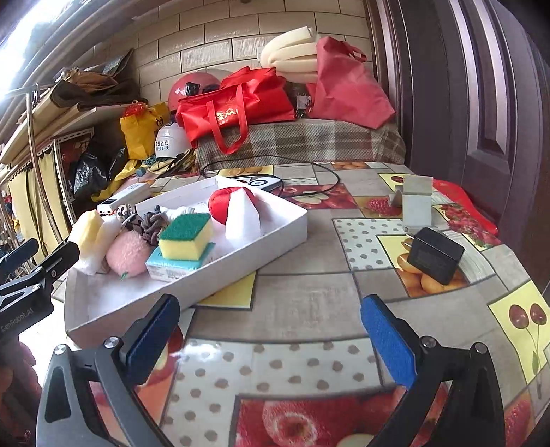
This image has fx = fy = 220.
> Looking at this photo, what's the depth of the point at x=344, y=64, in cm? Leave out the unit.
54.5
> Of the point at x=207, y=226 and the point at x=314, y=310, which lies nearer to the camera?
point at x=314, y=310
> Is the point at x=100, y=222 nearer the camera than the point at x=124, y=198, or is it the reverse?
point at x=100, y=222
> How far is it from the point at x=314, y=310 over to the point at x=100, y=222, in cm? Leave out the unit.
27.1
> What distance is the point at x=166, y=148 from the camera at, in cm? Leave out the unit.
78.8
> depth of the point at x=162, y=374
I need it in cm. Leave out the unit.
12.7
